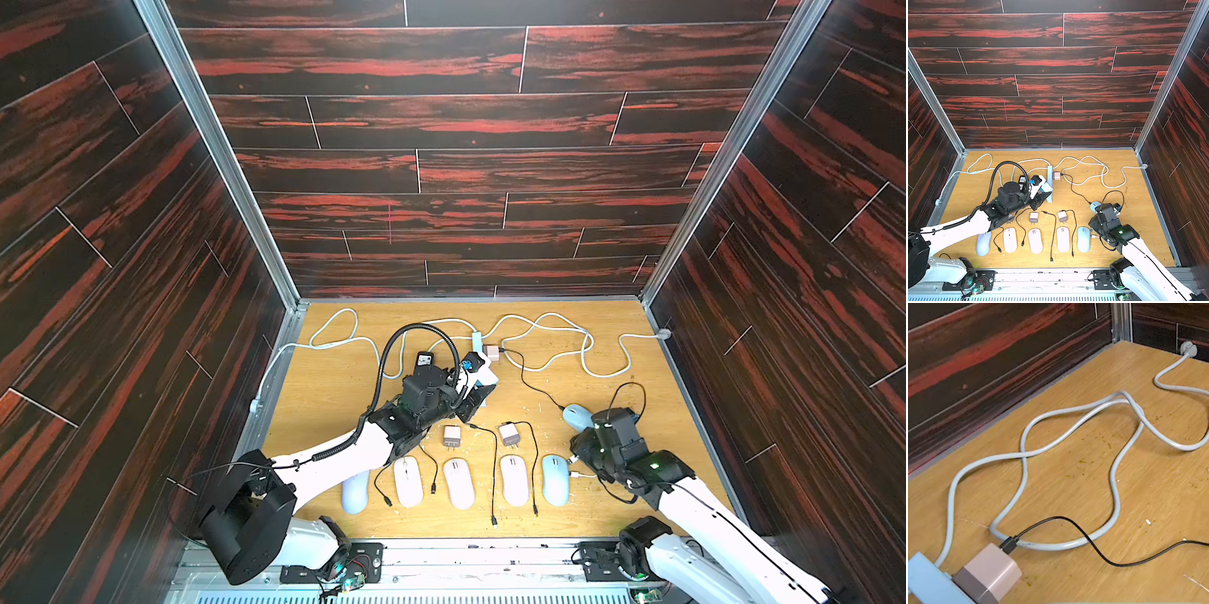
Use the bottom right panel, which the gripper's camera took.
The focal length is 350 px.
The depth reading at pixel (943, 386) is 53.0 cm.
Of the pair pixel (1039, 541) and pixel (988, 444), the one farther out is pixel (988, 444).
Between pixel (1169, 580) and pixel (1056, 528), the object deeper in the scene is pixel (1056, 528).
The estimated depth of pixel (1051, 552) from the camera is 37.4 cm.
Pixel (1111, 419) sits 53.1 cm from the camera.
